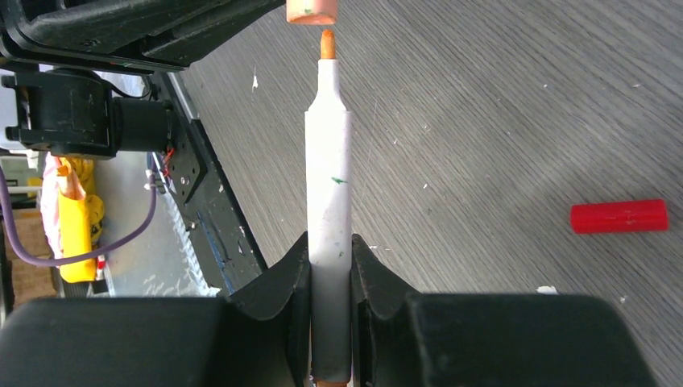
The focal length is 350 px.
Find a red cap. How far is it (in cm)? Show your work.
Pixel: (624, 217)
Edge pixels: (618, 202), (619, 232)
Size in pixels = √((619 − 618)² + (232 − 202)²) = 30 px
Physical size ≈ 1.2 cm
Depth = focal length × physical size / size in pixels = 350 × 1.2 / 30 = 14.0 cm
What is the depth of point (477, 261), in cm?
18.7
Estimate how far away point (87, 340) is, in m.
0.031
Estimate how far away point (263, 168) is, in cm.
31.7
